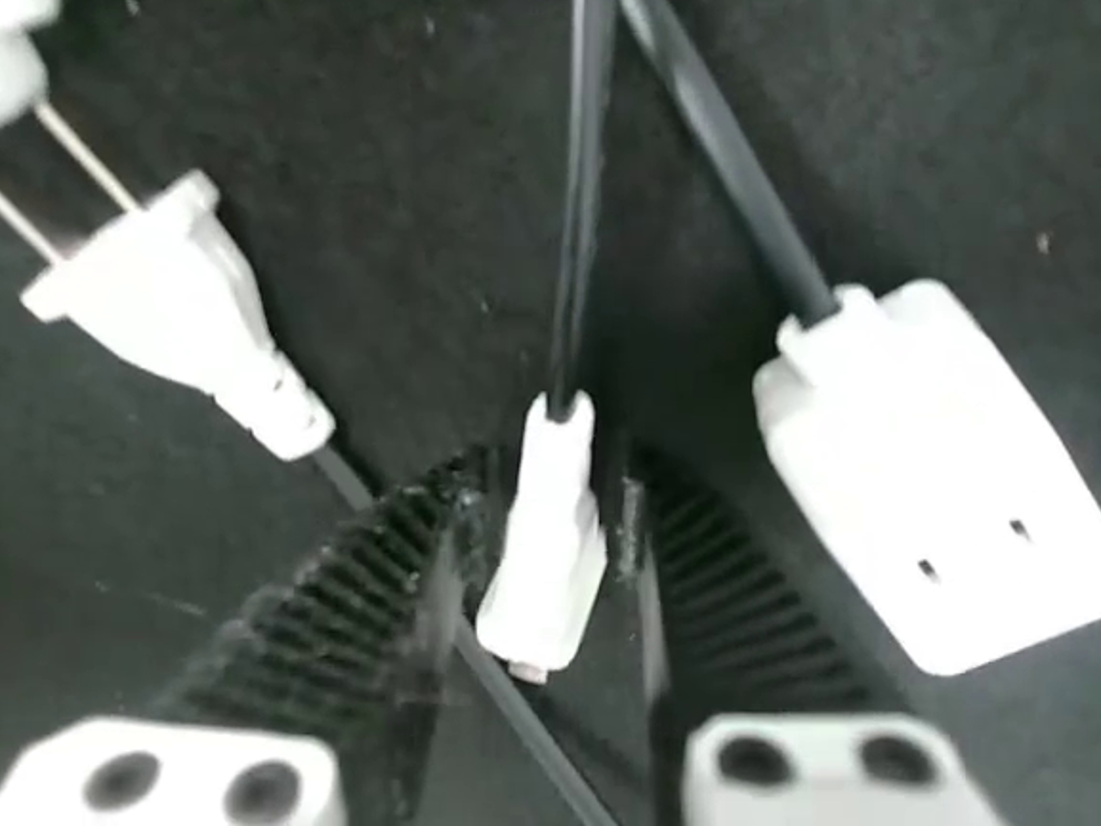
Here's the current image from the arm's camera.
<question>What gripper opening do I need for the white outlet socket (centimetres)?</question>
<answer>3.0 cm</answer>
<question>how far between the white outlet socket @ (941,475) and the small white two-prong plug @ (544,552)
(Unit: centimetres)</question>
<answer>5.0 cm</answer>
